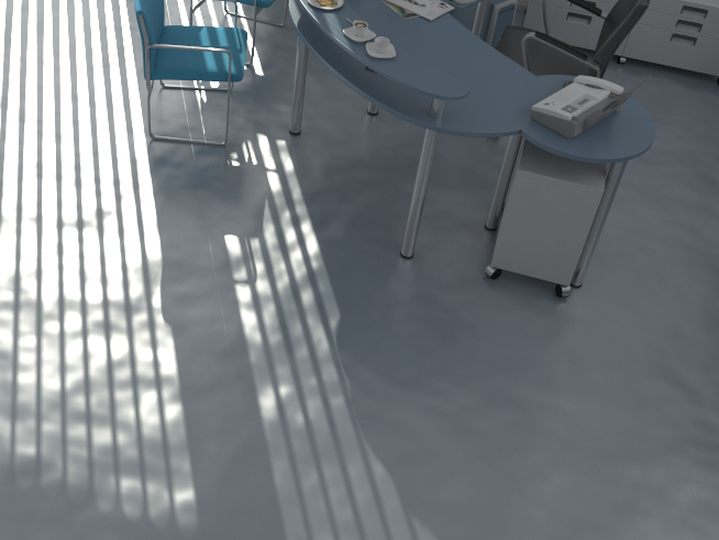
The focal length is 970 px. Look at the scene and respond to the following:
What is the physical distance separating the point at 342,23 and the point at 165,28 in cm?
125

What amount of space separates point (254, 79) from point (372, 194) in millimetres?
1148

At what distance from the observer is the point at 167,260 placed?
13.9 ft

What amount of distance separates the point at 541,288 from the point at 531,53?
138cm

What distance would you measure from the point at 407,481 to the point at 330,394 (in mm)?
471

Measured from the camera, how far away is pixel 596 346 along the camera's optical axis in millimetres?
4176

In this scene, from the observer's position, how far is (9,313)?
389 cm

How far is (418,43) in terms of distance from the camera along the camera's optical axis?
4380 mm

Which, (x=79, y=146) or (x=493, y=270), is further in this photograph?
(x=79, y=146)

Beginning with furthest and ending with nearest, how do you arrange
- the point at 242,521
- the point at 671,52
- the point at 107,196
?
the point at 671,52
the point at 107,196
the point at 242,521

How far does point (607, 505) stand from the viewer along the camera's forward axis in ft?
11.7

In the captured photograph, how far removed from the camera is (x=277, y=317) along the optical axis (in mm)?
4067

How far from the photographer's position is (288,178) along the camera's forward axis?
15.7 ft

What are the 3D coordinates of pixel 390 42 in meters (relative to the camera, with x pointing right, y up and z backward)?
(0.13, 0.95, -4.07)

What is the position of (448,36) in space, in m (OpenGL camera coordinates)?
(0.40, 1.06, -4.46)

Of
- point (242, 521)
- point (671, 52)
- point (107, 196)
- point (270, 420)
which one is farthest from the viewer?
point (671, 52)

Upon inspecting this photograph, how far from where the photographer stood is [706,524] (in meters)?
3.58

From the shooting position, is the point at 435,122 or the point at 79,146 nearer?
the point at 435,122

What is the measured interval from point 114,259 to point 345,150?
140 centimetres

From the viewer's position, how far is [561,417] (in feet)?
12.7

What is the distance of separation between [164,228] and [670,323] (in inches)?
89.7

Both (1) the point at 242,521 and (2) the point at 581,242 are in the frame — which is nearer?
(1) the point at 242,521

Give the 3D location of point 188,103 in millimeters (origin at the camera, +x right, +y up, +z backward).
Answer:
(-915, 888, -5157)
